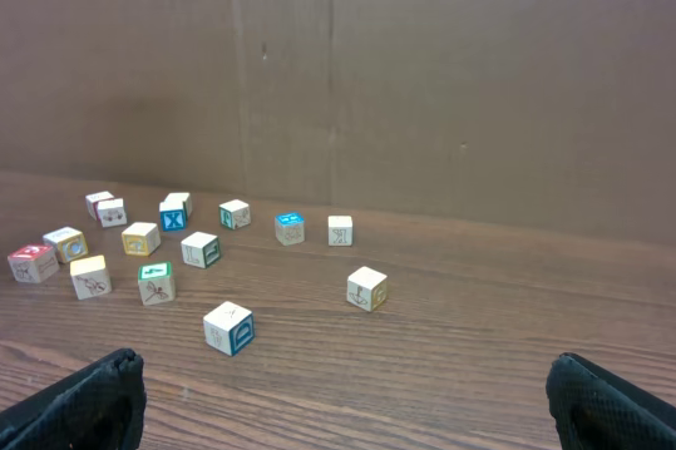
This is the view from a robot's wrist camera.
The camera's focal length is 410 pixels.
If the picture were gradually cropped from its left side, which of the block @ (228, 326) or the white cube @ (365, 281) would survive longer?
the white cube
If this photo were cropped to just its left half, would most of the block @ (228, 326) survive the crop?
yes
